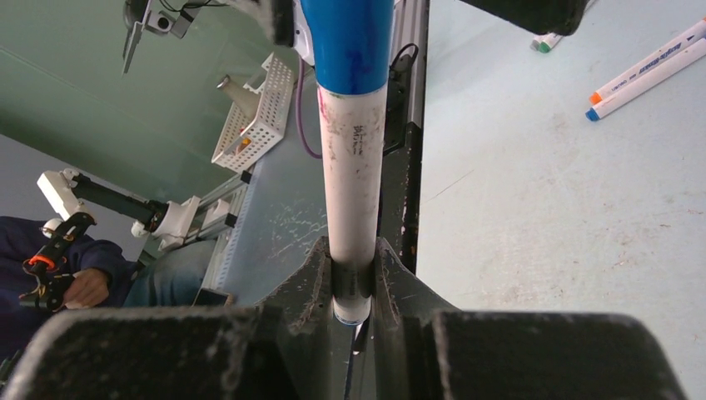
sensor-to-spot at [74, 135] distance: 165.1 centimeters.
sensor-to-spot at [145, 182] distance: 190.5 centimeters.
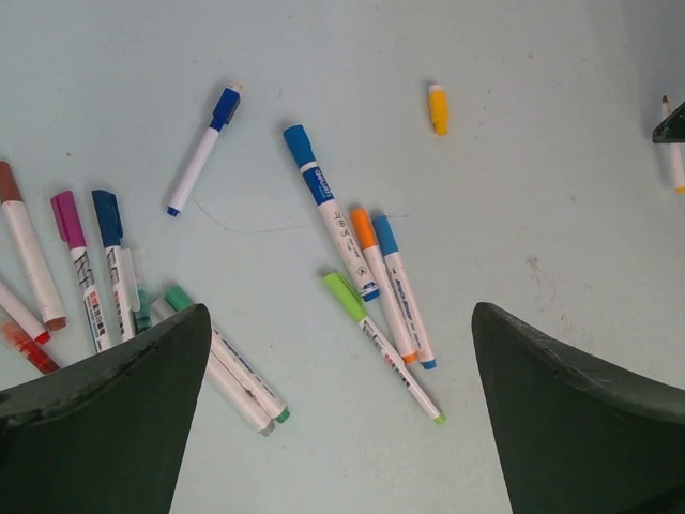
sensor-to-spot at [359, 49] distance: 38.0 centimeters.
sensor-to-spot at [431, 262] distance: 36.7 centimeters.
